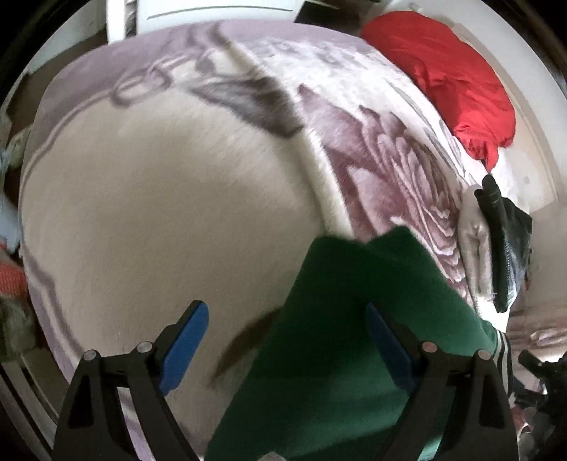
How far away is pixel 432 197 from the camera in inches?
13.15

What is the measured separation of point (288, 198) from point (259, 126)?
3.88 inches

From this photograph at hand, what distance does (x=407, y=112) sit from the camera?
0.41 metres

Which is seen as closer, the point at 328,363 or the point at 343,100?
the point at 328,363

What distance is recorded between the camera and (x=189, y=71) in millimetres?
234

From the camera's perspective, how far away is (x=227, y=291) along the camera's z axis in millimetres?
173

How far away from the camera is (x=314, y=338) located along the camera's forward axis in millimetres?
106

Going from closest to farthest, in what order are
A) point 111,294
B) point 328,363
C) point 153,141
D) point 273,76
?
point 328,363 < point 111,294 < point 153,141 < point 273,76

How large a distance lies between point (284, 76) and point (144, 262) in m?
0.34

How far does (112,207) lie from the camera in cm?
15.5

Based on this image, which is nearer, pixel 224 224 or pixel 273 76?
pixel 224 224

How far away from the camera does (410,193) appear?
0.30m

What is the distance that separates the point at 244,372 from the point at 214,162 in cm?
19.9

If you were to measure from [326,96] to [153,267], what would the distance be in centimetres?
34.7

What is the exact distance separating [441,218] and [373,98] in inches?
11.00

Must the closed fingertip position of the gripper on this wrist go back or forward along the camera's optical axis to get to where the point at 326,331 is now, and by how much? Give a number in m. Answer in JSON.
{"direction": "back", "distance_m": 0.024}

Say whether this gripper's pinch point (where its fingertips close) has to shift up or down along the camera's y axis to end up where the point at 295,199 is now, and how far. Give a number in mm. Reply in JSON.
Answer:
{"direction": "up", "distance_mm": 73}

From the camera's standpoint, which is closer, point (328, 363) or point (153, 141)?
point (328, 363)

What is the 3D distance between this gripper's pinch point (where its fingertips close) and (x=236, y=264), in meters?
0.07

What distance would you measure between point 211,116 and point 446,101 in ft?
2.62

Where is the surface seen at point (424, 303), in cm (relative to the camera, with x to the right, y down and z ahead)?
(8.8, 4.2, 11.2)

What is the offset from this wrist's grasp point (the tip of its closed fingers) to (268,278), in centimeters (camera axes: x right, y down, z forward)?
(-1.5, 0.1, 5.7)

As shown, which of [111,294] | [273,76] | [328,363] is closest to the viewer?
[328,363]

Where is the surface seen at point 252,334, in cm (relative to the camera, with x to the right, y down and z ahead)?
(-2.9, 8.3, 17.0)

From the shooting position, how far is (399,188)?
0.29 m

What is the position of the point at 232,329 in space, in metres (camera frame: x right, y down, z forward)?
(-0.045, 0.077, 0.166)

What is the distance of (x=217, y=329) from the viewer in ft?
0.53
